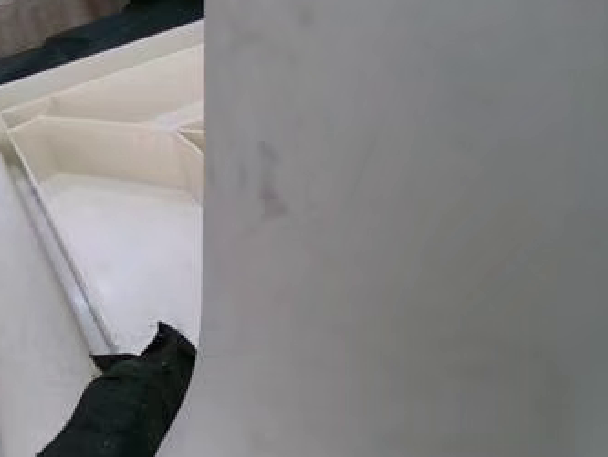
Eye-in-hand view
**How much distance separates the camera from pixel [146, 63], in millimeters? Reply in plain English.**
The camera's distance to pixel [146, 63] comes out to 470 mm.

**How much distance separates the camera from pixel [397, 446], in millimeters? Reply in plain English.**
The camera's distance to pixel [397, 446] comes out to 54 mm.

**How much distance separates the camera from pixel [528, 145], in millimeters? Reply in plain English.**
The camera's distance to pixel [528, 145] comes out to 56 mm.

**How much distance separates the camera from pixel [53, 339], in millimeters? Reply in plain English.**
The camera's distance to pixel [53, 339] comes out to 245 mm.

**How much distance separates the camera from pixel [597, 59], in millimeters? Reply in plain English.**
The camera's distance to pixel [597, 59] comes out to 56 mm.

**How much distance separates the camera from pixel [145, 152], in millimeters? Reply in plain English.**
The camera's distance to pixel [145, 152] comes out to 384 mm.

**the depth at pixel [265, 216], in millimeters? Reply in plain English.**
In this image, the depth of pixel [265, 216] is roughly 59 mm.

